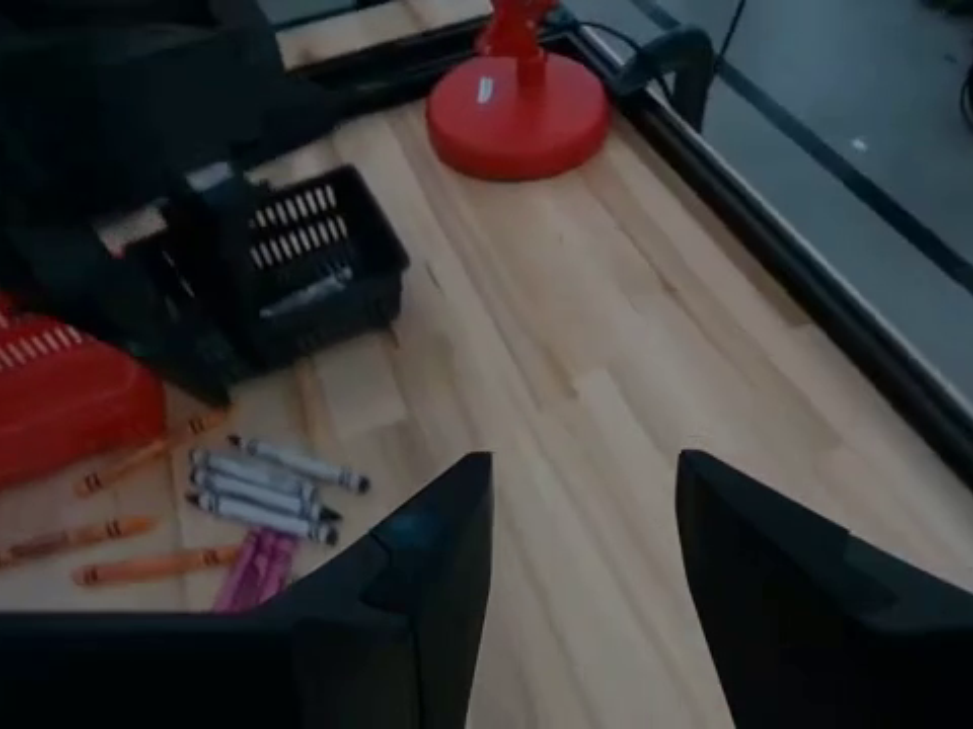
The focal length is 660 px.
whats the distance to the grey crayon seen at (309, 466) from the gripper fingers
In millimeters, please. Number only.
288
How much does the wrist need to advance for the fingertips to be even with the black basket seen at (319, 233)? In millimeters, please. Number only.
373
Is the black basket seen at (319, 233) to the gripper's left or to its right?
left
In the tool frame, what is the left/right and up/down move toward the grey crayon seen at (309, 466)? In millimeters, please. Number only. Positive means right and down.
-131, 124
